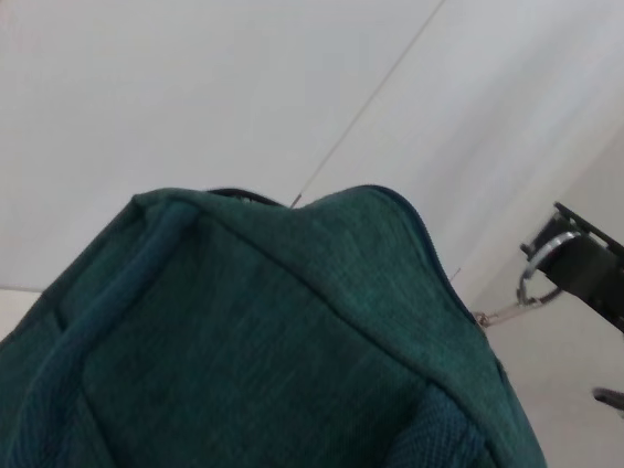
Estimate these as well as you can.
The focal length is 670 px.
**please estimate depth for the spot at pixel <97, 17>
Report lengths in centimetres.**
37.1 centimetres

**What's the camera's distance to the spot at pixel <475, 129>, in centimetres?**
89.2 centimetres

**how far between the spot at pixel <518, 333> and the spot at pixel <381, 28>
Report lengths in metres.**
1.214 metres

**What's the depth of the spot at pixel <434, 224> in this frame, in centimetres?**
103.5 centimetres

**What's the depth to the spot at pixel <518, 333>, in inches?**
64.3 inches

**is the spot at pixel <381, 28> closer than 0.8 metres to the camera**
yes

